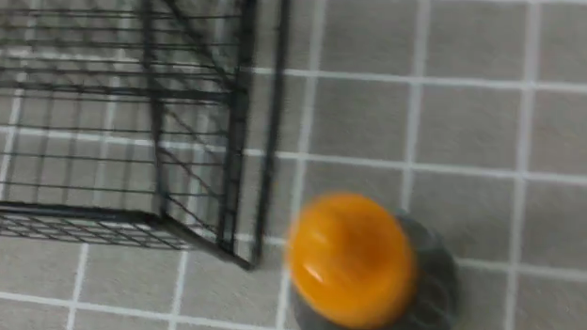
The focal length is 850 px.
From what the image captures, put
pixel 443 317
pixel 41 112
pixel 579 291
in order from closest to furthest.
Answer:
pixel 443 317 → pixel 579 291 → pixel 41 112

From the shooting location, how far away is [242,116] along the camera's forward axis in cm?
39.6

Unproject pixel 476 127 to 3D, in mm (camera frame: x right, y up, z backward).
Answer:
(80, 16, -377)

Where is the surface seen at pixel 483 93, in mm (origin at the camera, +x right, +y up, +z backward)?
(84, 31, -381)

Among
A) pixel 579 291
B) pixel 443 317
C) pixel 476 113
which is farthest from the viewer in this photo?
pixel 476 113

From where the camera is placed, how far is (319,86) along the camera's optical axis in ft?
1.30

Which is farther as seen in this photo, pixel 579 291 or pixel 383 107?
pixel 383 107

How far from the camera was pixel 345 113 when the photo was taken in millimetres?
390

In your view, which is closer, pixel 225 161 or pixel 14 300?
pixel 225 161

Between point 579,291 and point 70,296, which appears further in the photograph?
point 70,296

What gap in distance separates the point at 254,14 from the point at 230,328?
0.489ft

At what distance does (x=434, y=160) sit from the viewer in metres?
0.38

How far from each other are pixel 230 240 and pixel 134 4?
0.439ft

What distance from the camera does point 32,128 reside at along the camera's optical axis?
0.42m

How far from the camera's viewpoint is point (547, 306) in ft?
1.15

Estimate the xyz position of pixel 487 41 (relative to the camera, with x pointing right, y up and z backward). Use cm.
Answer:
(8.7, 5.5, -38.7)

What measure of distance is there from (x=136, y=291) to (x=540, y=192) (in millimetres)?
183

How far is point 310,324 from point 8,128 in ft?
0.72

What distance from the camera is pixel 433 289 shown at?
0.862 feet

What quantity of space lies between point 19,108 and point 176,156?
0.283 ft

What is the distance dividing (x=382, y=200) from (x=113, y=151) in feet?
0.43

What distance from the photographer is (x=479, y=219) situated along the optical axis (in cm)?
36.5

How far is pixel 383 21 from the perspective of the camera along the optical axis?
0.40 meters
